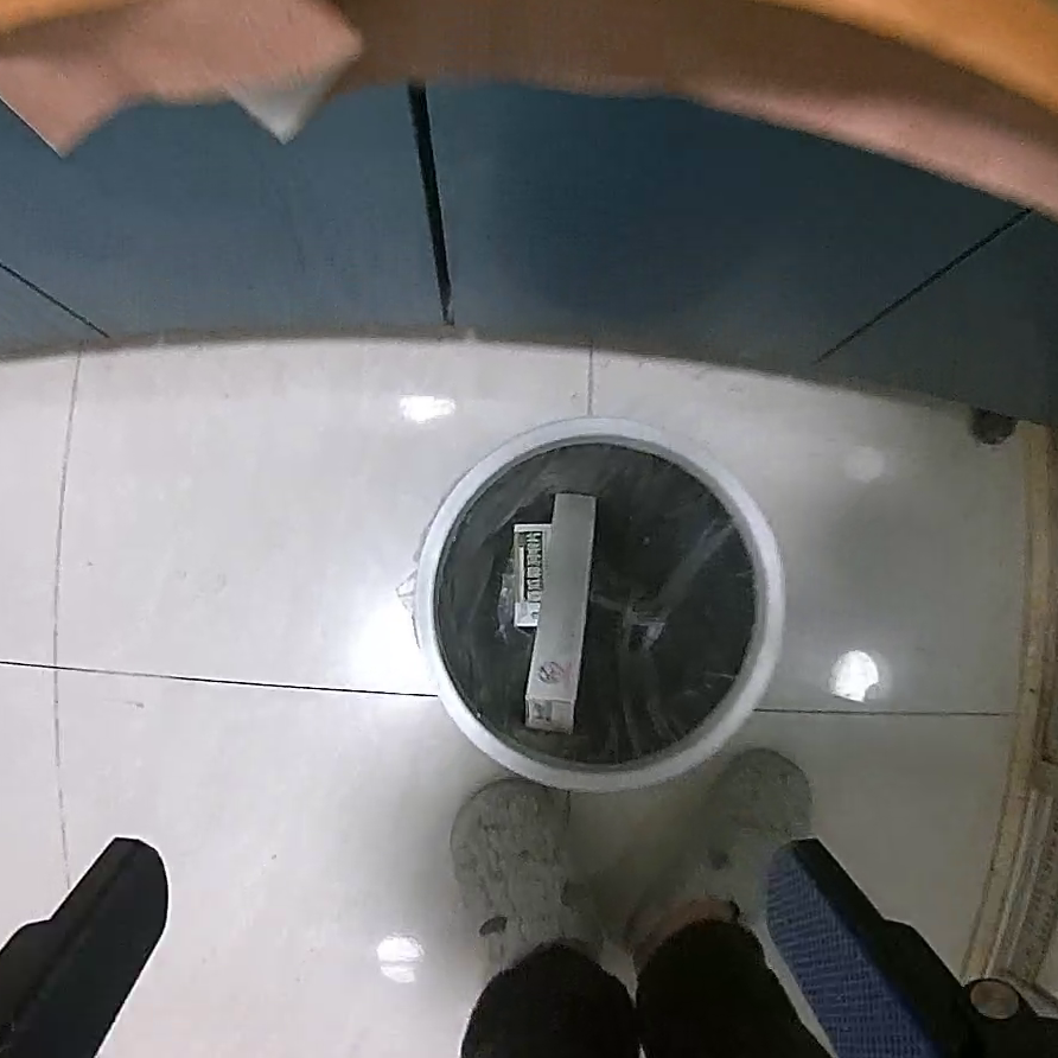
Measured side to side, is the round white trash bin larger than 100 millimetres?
yes
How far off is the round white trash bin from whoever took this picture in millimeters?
590 millimetres
